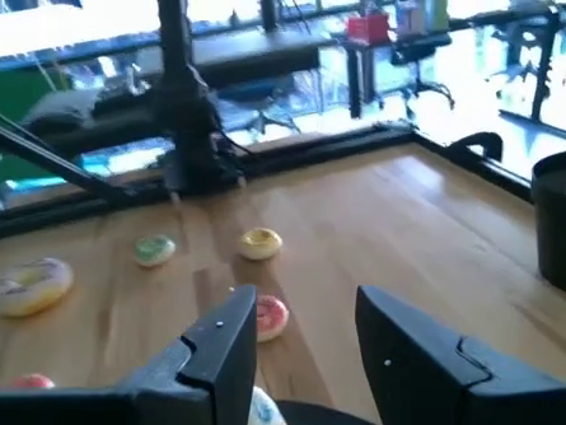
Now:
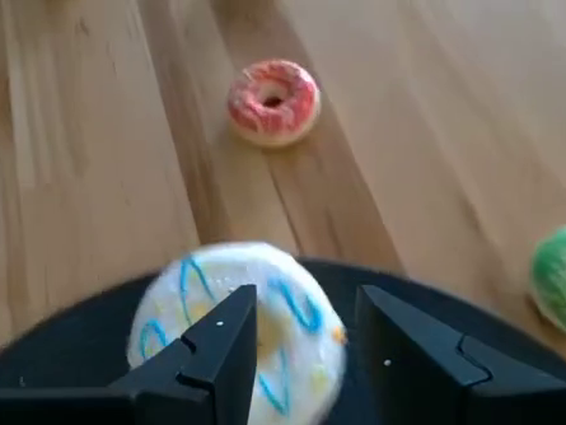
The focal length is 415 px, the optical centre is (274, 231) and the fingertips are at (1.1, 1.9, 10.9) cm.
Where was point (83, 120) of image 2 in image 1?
[149, 332]
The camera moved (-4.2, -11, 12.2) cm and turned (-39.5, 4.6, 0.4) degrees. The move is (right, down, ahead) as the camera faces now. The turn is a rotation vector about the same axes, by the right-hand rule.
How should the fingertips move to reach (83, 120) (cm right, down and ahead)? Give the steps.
In image 1: (149, 332)
Lens distortion: small
With the camera's turn undone = (149, 332) rotated by (39.5, -4.6, -0.4) degrees = (98, 30)
Disparity in y = 30 - 120 = -90 px
Pixels from centre = 30 - 231 = -201 px
Depth = (focal length · move down - pixels from centre · move ahead) / disparity = (415 · (-11) - (-201) · 12.2) / (-90) = (-4565 - (-2452.2)) / (-90) = -2112.8 / (-90) = 23.5 cm
Right of the camera = (x - centre x) · depth / focal length = (83 - 274) · 23.5 / 415 = -10.8 cm
Down from the camera = (y - centre y) · depth / focal length = (120 - 231) · 23.5 / 415 = -6.3 cm
Offset = (right, down, depth) - fingertips = (-10.8, -6.3, 23.5) - (1.1, 1.9, 10.9) = (-11.9, -8.2, 12.6) cm
Between the fingers? no
